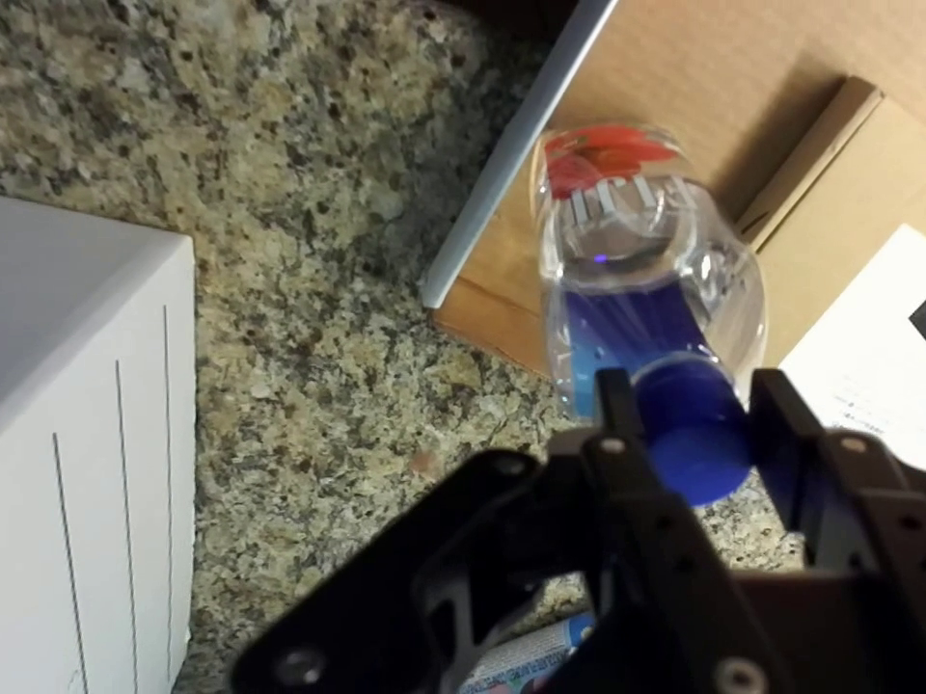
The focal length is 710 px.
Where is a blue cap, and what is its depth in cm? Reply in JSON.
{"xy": [694, 415], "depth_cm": 16.1}
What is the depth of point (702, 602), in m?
0.080
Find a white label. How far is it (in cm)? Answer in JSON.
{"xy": [925, 350], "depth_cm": 33.6}
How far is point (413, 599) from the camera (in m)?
0.089
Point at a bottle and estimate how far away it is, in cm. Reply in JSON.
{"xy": [646, 266], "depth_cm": 21.2}
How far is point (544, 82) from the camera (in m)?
0.265
